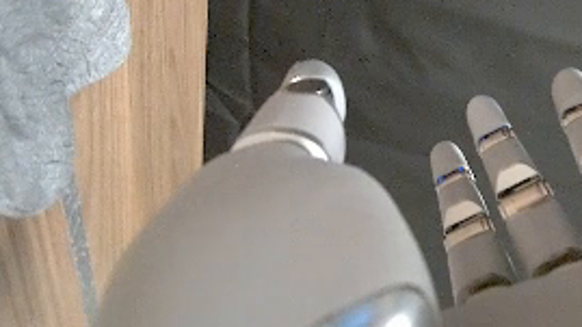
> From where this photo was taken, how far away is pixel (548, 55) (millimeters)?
509mm
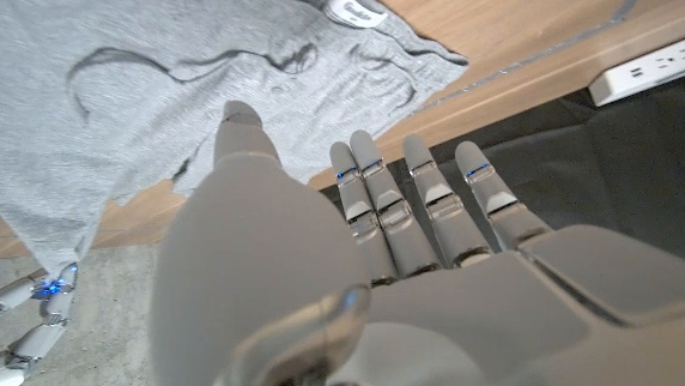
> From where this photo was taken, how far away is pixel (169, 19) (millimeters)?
198mm
